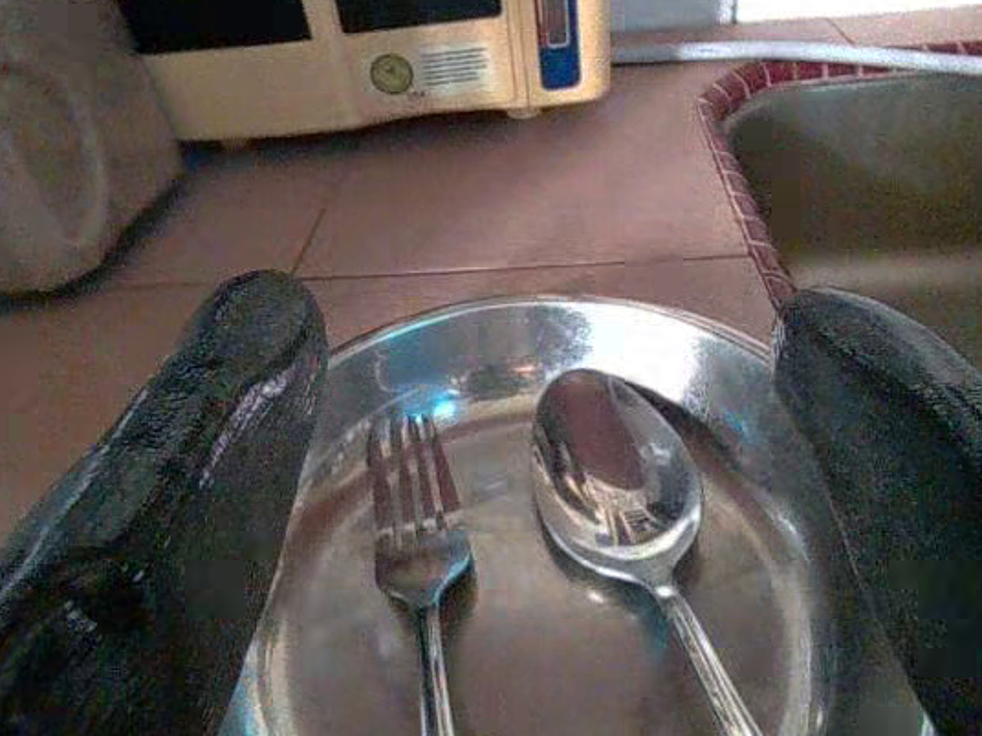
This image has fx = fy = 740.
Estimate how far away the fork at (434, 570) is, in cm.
17.5
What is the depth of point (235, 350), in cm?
8.0
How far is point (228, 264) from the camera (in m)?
0.300
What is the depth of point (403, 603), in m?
0.172
